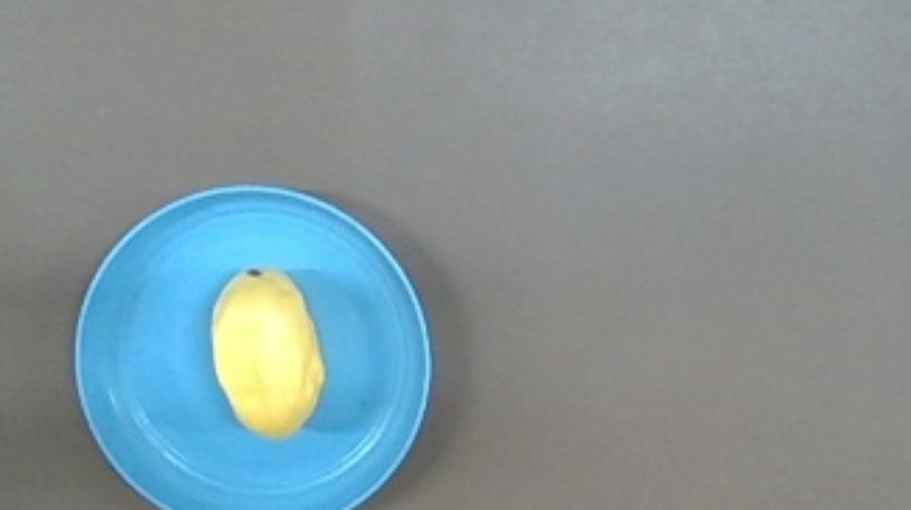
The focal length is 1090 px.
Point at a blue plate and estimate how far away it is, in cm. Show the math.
Position in the image: (163, 427)
Endpoints: (77, 360), (430, 360)
Size in the image = 430 - 77 = 353 px
True size ~ 19.7 cm
Distance from the camera = focal length * true size / size in the image = 1090 * 19.7 / 353 = 60.8 cm
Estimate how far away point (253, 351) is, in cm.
55.9
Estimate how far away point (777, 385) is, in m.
0.625
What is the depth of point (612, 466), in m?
0.630
